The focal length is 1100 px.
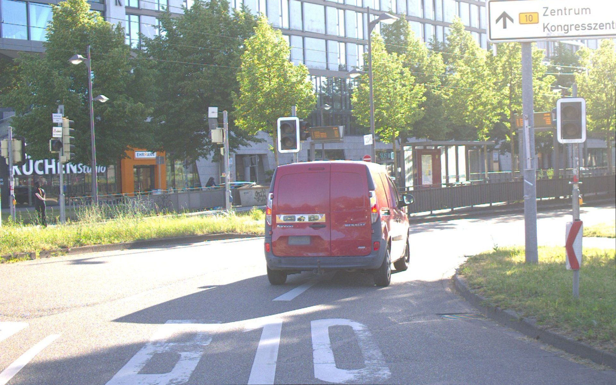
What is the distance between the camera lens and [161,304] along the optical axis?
13.7 metres

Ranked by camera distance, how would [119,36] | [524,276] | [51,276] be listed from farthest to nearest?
[119,36], [51,276], [524,276]

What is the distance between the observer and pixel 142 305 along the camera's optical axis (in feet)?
44.6

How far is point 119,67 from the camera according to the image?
53679mm

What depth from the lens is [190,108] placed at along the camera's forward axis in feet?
201

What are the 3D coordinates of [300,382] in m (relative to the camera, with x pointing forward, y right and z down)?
(8.37, -0.04, 1.47)

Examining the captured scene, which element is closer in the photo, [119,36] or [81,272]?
[81,272]

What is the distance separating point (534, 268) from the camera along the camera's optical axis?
16235 mm

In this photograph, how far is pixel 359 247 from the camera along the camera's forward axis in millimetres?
14679

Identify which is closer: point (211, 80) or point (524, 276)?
point (524, 276)

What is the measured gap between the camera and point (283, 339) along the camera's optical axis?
10.7 m

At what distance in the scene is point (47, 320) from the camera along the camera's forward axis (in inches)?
481

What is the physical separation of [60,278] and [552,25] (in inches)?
338

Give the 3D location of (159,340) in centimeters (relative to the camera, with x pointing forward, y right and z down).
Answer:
(1062, -142, 146)

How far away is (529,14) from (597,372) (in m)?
9.69

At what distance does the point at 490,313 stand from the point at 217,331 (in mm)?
3206

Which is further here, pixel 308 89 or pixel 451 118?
pixel 451 118

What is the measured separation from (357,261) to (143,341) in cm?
465

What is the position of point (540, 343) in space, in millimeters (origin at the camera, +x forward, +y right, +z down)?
(10151, 2166, 1422)

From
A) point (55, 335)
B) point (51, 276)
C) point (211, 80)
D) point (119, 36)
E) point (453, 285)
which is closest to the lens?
point (55, 335)

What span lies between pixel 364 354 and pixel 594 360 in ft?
6.48

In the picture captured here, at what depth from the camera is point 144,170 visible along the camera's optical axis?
75.7 metres

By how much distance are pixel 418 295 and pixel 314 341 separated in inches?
163
